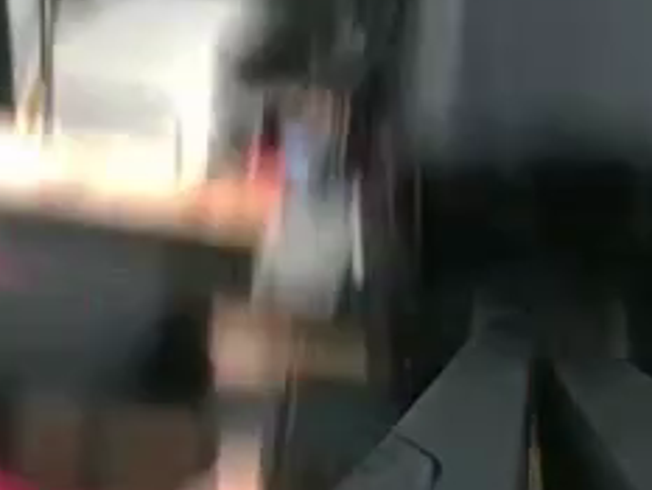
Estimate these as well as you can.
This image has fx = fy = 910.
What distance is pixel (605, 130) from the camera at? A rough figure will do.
Pixel (605, 130) sits about 10cm away.
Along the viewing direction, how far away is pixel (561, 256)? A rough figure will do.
13cm.
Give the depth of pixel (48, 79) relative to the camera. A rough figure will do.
Roughly 104cm from the viewpoint.
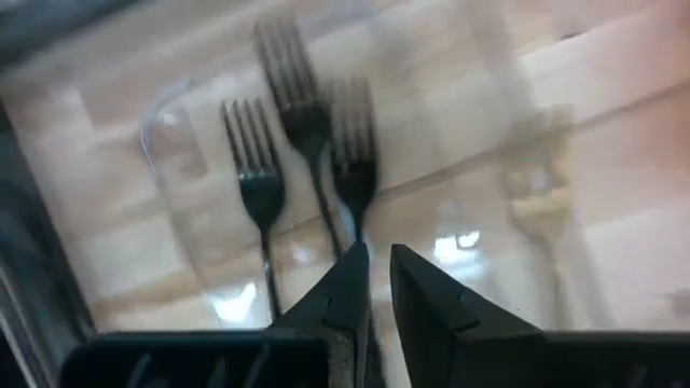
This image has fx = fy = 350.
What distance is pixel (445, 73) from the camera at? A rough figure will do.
Pixel (445, 73) sits about 17cm away.
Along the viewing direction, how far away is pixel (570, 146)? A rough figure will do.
16cm.
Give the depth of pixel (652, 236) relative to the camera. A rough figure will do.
Roughly 16cm from the viewpoint.
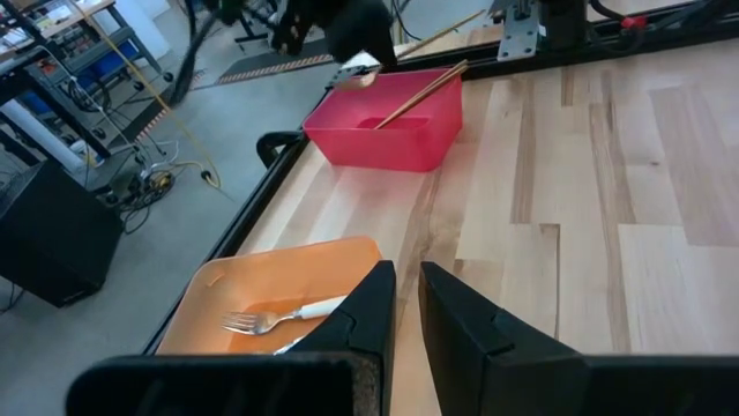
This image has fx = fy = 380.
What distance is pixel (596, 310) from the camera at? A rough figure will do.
Pixel (596, 310) sits about 27cm away.
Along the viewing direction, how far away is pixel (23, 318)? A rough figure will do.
208cm.
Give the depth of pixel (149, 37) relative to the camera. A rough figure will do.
Roughly 475cm from the viewpoint.
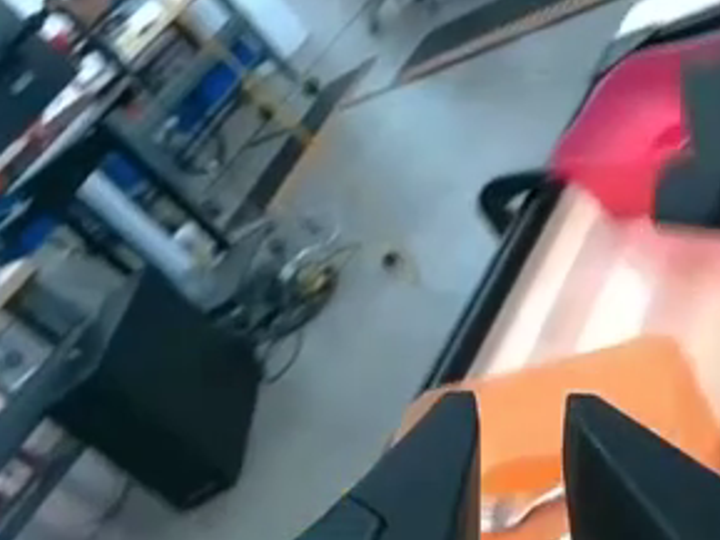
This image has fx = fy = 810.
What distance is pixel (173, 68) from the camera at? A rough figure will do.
Pixel (173, 68) sits about 462cm away.
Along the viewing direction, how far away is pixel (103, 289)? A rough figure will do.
322cm.
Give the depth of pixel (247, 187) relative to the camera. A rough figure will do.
Roughly 447cm from the viewpoint.
